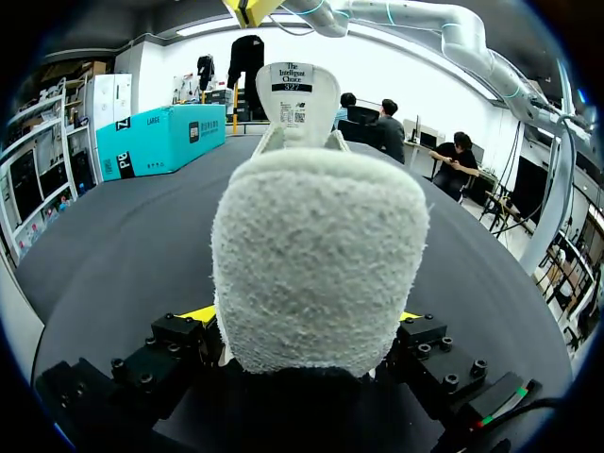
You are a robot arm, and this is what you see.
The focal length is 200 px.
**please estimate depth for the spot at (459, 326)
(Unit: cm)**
11.7 centimetres

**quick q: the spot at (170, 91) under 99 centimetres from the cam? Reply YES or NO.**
NO

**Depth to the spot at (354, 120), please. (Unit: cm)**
149.0 centimetres

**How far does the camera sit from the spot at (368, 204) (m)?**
0.041 metres

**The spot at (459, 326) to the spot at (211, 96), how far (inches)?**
122.4 inches

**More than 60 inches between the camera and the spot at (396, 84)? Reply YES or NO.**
YES

